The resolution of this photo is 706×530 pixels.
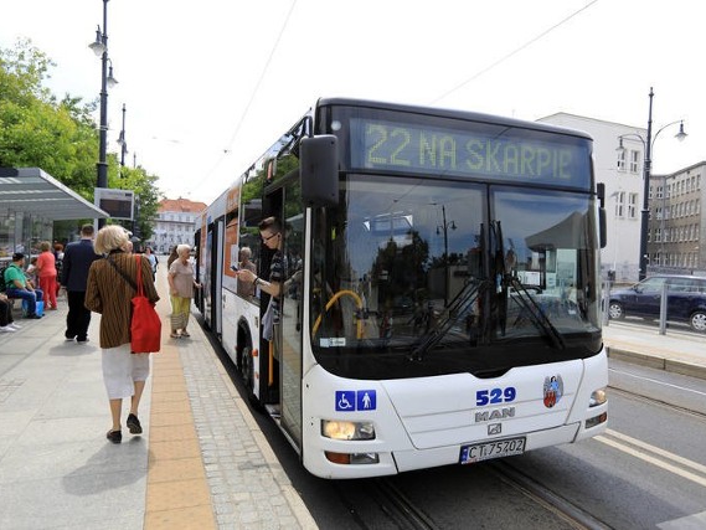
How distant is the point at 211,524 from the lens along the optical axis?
3.24 meters

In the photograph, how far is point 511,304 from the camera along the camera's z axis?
3831 mm

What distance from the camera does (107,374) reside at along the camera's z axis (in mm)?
4599

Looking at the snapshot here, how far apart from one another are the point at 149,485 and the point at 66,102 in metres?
30.8

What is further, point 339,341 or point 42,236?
point 42,236

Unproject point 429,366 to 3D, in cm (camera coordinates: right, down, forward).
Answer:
(49, 65, 356)

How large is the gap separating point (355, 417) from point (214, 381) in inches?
162

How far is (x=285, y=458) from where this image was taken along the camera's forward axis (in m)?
4.87

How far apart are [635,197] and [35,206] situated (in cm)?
5451

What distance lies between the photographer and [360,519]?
3.70 meters

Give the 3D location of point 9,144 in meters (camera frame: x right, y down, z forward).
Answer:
(-10.98, -3.85, 17.78)

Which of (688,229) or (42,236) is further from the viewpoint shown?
(688,229)

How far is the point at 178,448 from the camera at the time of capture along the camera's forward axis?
14.7ft

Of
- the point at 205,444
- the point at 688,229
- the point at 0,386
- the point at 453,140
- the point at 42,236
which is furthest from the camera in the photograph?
the point at 688,229

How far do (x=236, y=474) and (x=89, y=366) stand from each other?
428 cm

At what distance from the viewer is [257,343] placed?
555 cm

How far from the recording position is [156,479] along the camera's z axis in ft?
12.6

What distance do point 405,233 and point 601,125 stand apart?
55.3 m

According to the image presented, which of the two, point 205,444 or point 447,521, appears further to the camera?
point 205,444

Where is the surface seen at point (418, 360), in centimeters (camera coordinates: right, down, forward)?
(42, 61, 353)

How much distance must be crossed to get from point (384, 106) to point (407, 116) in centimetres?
19

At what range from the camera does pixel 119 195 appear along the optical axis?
16.1 meters

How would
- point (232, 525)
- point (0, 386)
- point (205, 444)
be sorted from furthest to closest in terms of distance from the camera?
point (0, 386)
point (205, 444)
point (232, 525)
